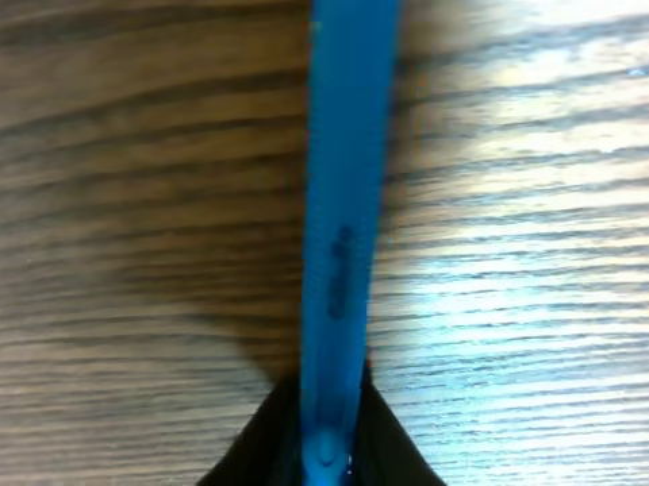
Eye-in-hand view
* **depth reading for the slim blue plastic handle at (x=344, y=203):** 7.1 cm
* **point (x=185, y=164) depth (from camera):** 7.5 cm
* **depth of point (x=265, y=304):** 8.8 cm
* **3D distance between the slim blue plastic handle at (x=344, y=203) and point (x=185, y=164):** 2.8 cm
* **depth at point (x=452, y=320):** 8.7 cm
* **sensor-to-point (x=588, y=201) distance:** 7.4 cm
